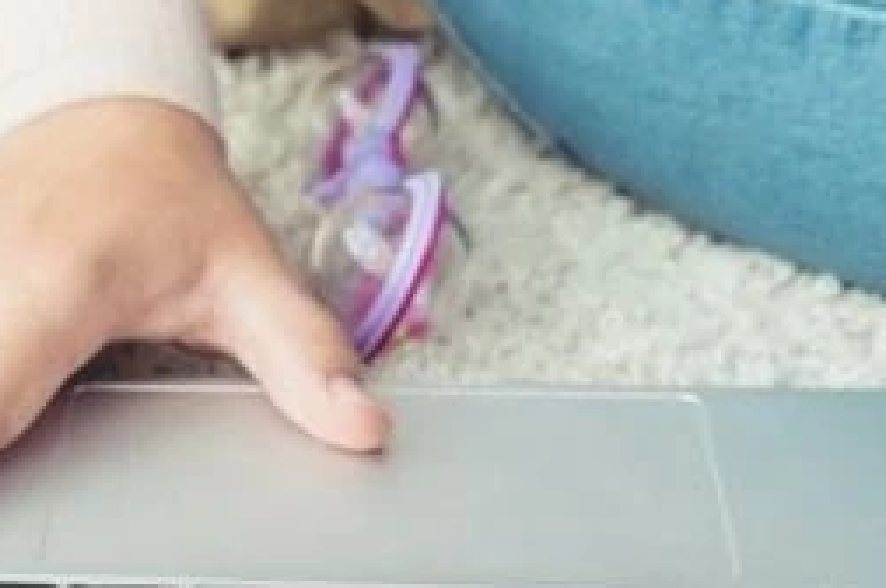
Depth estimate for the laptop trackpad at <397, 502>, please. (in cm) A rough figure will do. 89 centimeters
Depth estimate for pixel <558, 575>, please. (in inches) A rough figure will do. 34 inches
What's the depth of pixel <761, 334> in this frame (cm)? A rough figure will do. 101 centimeters
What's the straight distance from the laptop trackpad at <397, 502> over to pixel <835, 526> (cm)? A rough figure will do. 8 centimeters
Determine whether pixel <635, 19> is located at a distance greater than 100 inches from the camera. no
